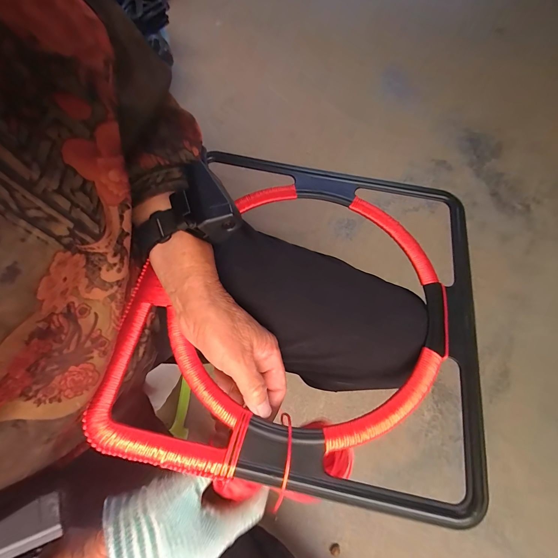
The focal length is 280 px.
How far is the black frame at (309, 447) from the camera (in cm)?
28.8
